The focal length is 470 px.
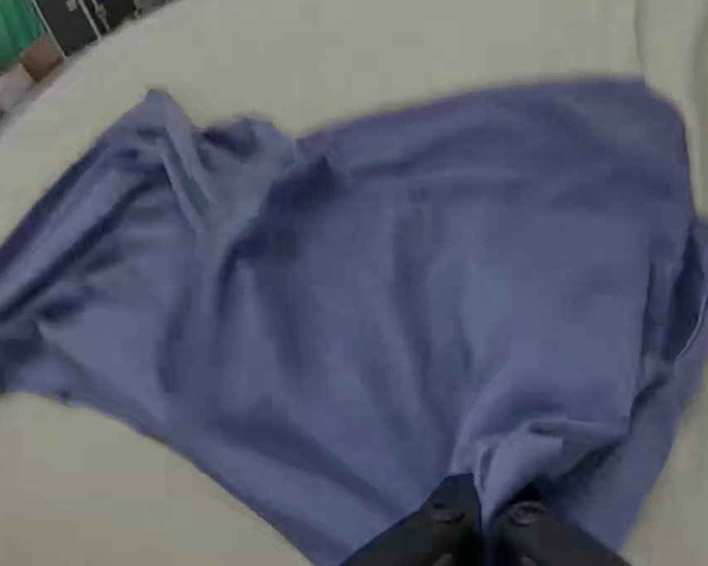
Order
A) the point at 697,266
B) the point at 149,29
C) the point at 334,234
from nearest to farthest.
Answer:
the point at 697,266 < the point at 334,234 < the point at 149,29

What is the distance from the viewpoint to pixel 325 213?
0.867 feet

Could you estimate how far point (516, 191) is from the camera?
222 millimetres

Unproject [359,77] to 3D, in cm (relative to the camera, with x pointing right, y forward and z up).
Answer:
(-0.3, 39.7, 18.0)

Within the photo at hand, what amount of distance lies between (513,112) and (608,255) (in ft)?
0.385

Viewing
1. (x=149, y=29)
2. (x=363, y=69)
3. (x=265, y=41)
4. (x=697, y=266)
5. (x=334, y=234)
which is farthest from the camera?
(x=149, y=29)

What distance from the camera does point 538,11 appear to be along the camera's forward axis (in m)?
0.385

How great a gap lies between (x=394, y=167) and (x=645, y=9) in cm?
31.1

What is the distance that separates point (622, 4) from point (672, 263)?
0.340 metres

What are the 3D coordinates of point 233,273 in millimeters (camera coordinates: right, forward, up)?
(-66, 259, 5)

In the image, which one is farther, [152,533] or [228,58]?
[228,58]

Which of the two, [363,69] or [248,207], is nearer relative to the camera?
[248,207]

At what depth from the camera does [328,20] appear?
21.53 inches

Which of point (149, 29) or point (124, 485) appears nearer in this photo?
point (124, 485)

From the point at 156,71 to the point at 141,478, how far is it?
0.689 metres

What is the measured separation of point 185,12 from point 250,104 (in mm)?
863

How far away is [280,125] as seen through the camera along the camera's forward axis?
385mm

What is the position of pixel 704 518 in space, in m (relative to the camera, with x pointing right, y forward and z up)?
(0.109, 0.113, -0.080)

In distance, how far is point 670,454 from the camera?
130 mm

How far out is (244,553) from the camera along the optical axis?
17.4cm

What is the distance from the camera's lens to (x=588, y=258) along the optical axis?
17.8 centimetres

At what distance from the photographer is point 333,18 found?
0.546 metres

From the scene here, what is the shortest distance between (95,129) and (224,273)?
0.526m
